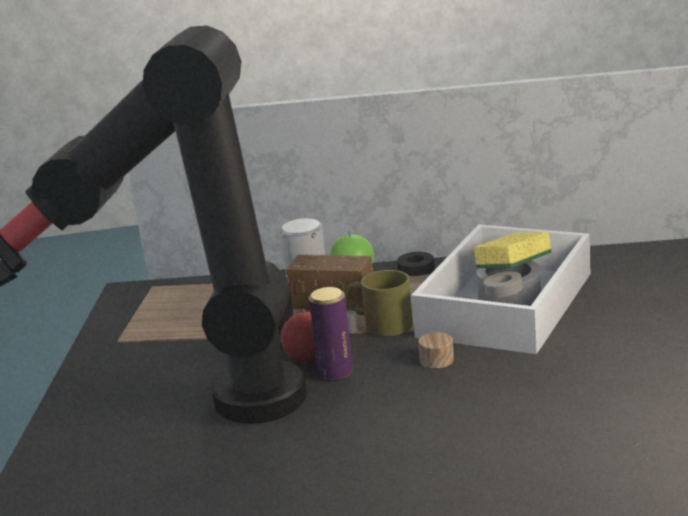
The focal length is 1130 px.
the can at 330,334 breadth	0.05 m.
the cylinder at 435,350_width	0.05 m.
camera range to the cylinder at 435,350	1.68 m.
